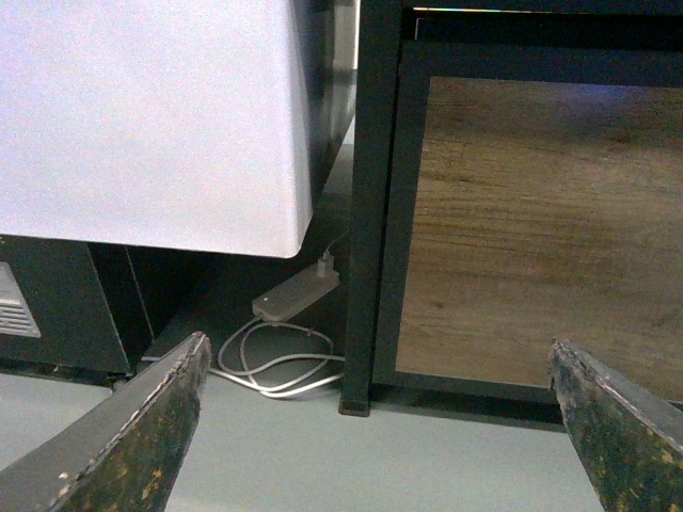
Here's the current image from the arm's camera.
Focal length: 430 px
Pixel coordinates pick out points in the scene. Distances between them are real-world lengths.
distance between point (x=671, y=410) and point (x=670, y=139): 434 mm.
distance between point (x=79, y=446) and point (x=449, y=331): 539 mm.
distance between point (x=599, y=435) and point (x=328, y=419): 675 mm.
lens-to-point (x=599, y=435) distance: 82 mm.
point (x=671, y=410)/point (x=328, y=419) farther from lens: Point (x=328, y=419).
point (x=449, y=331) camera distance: 566 mm.
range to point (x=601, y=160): 414 mm.
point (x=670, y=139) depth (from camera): 397 mm.
